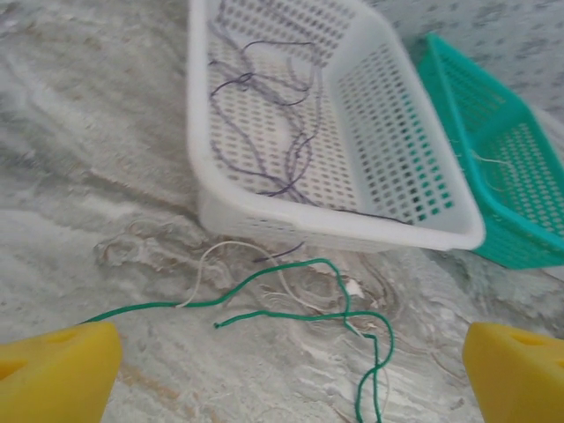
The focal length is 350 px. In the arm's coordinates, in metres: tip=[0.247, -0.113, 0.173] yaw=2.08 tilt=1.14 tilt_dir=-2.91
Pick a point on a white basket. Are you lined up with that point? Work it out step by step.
White basket: pixel (384, 162)
Where the gripper would land, going straight down: (156, 404)
Error right in the image ≈ 0.188 m
Error up in the image ≈ 0.247 m
Image right, in the arm's axes = (cos(yaw), sin(yaw)) = (cos(2.08), sin(2.08)) = (-0.487, 0.873)
Image up, in the arm's axes = (-sin(yaw), cos(yaw)) = (-0.873, -0.487)
Move = error right × image right + error up × image up = 0.188 × (-0.487, 0.873) + 0.247 × (-0.873, -0.487) = (-0.307, 0.044) m
Goal = tip + move = (0.247, -0.113) + (-0.307, 0.044) = (-0.060, -0.069) m
Length of the move = √((-0.307)² + 0.044²) = 0.310 m
Lined up (within 0.02 m)? 0.310 ≥ 0.02, so no
